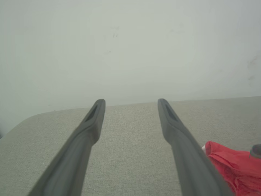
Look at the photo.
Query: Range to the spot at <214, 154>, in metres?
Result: About 0.237 metres.
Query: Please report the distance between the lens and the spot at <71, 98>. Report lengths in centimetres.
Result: About 70.0 centimetres.
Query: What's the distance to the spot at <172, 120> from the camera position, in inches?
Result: About 3.2 inches.
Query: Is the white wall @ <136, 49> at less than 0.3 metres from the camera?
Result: No.
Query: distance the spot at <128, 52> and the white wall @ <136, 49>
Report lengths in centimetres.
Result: About 4.4 centimetres.
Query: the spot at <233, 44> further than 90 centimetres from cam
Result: No.
